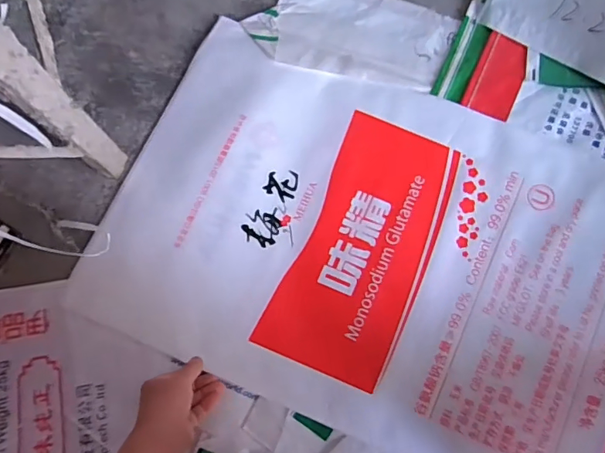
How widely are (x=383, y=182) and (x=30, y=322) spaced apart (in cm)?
54.0

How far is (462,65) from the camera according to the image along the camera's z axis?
0.745 m

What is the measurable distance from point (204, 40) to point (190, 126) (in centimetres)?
15.4

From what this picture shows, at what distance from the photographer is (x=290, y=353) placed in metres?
0.658

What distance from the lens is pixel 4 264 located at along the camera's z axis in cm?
73.8

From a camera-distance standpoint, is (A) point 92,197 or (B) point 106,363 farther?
(A) point 92,197

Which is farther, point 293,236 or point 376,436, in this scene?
point 293,236

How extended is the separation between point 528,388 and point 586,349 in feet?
0.318

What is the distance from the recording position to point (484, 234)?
67.9cm

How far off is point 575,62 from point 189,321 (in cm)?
68.0

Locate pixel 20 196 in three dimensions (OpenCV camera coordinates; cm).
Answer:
(-41.8, -3.8, 78.7)

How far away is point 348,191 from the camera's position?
71.6 centimetres

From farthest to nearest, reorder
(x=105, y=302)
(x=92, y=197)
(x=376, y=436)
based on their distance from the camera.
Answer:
(x=92, y=197)
(x=105, y=302)
(x=376, y=436)

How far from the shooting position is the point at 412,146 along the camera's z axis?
722 mm

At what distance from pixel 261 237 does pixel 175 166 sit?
165mm

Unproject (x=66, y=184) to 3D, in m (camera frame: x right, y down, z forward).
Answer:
(-0.350, -0.056, 0.782)

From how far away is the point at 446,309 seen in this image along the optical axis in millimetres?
658

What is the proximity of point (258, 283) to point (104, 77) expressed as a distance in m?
0.423

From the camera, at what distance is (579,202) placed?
0.662 m

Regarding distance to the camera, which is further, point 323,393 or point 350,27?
point 350,27

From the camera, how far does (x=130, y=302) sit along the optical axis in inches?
27.06

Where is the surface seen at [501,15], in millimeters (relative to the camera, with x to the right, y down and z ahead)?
(313, -323, 754)

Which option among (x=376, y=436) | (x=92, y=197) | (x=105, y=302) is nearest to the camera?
(x=376, y=436)
